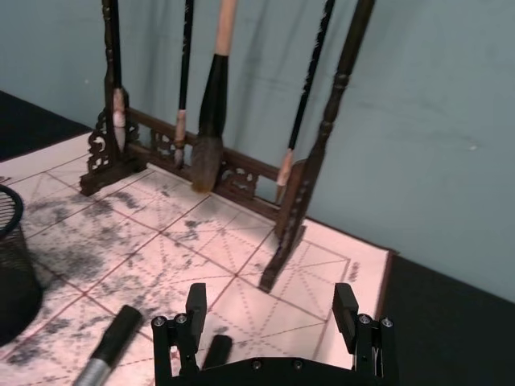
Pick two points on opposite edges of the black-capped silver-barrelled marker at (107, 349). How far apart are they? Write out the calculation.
Physical size ≈ 1.8 cm
Opposite edges: (99, 344), (120, 357)
Apparent size = sqrt((120 - 99)^2 + (357 - 344)^2) = 25 px
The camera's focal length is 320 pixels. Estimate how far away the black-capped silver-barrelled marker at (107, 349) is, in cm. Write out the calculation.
Depth = focal length * physical size / apparent size = 320 * 1.8 / 25 = 23.0 cm
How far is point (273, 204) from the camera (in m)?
0.35
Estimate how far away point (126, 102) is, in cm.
35.9
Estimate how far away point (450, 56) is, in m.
0.30
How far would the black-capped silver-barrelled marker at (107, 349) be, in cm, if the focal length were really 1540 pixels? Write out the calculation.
Depth = focal length * physical size / apparent size = 1540 * 1.8 / 25 = 110.9 cm
